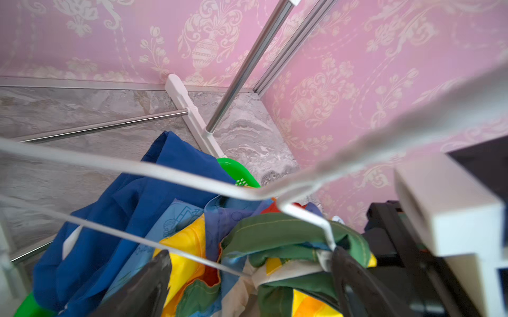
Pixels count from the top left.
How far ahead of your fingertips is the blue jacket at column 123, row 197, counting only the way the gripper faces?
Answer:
10.6 cm
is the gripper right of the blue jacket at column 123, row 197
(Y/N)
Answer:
Y
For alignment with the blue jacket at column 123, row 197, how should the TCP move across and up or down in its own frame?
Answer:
left: 15.3 cm, down: 5.0 cm
